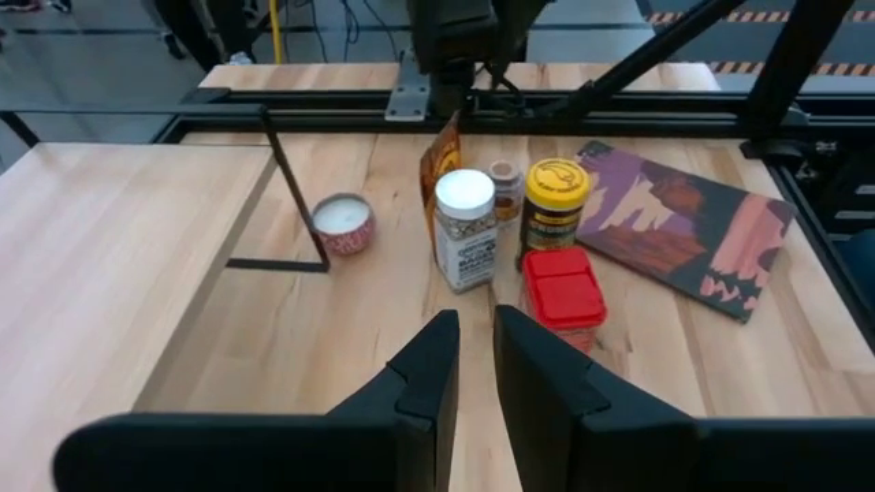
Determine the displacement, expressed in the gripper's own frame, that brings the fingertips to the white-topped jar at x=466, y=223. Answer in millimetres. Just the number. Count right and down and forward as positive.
(9, 42, 231)
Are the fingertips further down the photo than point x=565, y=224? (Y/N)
Y
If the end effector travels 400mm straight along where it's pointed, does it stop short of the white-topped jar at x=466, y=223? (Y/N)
N
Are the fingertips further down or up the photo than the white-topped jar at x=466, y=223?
down
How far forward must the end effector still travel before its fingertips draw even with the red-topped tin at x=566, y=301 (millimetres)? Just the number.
172
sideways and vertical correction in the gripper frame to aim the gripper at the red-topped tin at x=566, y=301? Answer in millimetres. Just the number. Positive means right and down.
(74, 78)
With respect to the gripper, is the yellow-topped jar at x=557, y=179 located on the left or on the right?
right
